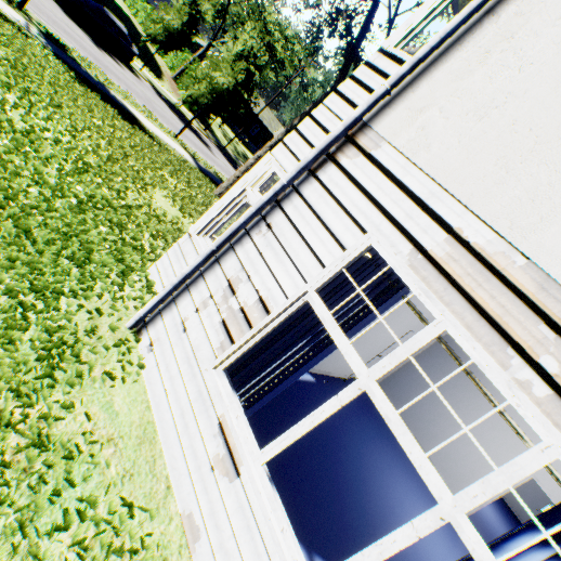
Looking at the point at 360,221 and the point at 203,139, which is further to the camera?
the point at 203,139

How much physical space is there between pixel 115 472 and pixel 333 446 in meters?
4.36

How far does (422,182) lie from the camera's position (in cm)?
287

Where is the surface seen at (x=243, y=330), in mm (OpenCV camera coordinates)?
(-352, 481, 3377)

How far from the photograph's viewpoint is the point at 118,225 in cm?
561

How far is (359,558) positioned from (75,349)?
2.84 meters

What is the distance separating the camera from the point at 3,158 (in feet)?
15.8

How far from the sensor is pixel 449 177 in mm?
2755

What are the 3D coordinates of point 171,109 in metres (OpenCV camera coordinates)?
(-8.23, -13.05, 26.65)

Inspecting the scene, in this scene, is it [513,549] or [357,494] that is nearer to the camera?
[513,549]

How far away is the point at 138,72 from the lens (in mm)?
25747

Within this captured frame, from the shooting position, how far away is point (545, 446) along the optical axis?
6.46 feet

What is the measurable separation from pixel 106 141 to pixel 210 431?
896 centimetres

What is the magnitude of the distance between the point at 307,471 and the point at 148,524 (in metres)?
2.82

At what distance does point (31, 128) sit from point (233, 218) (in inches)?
161

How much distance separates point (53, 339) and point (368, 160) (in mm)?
3305

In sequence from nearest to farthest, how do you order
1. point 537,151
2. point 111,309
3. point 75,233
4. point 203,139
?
point 537,151, point 111,309, point 75,233, point 203,139

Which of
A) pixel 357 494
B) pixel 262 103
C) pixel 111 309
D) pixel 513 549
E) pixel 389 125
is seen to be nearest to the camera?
pixel 513 549

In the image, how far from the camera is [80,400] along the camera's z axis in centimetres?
307

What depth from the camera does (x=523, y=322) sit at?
2206 millimetres

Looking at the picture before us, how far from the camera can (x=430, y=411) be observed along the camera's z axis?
11081 mm

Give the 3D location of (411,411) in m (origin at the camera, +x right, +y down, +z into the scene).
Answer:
(4.36, 4.32, 11.38)

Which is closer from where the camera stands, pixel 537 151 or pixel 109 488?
pixel 537 151
